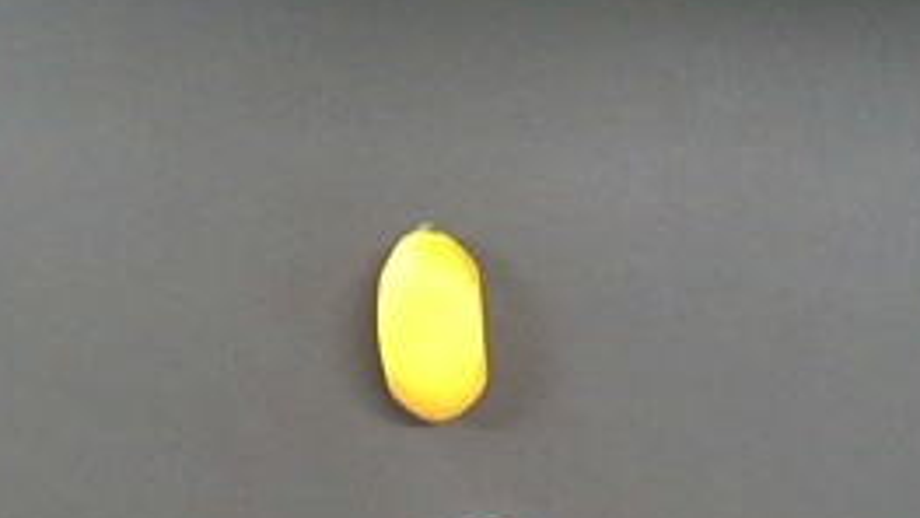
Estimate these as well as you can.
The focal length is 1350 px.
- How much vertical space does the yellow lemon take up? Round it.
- 5cm
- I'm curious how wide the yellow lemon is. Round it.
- 4cm
